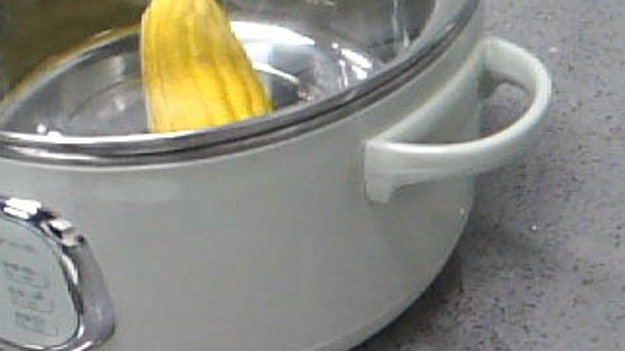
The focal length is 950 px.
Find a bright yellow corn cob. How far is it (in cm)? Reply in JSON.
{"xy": [197, 61], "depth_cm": 38.8}
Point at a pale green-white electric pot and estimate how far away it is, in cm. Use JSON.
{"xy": [197, 247], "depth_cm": 30.5}
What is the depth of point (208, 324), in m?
0.329
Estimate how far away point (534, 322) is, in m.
0.399
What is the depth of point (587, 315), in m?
0.399
